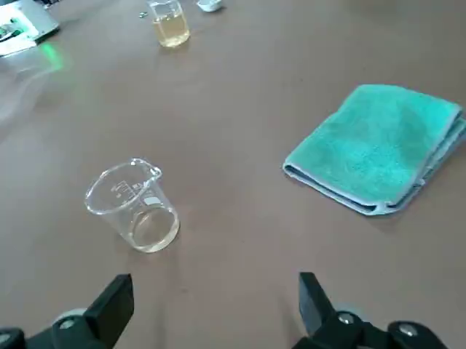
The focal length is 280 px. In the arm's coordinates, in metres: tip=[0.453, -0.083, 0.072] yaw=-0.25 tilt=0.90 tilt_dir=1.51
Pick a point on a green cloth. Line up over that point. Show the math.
Green cloth: pixel (368, 154)
Spot straight below the gripper: (246, 315)
Gap right in the picture: about 0.124 m
Gap up in the picture: about 0.128 m
Picture right, in the arm's axes = (cos(yaw), sin(yaw)) = (cos(-0.25), sin(-0.25)) = (0.969, -0.247)
Picture up, in the arm's axes = (-sin(yaw), cos(yaw)) = (0.247, 0.969)
Move = gap right * picture right + gap up * picture up = 0.124 * (0.969, -0.247) + 0.128 * (0.247, 0.969) = (0.152, 0.093) m
Goal = tip + move = (0.453, -0.083) + (0.152, 0.093) = (0.605, 0.010) m
Length of the move = sqrt(0.152^2 + 0.093^2) = 0.178 m
Lined up to begin with (within 0.02 m)? 0.178 >= 0.02, so no
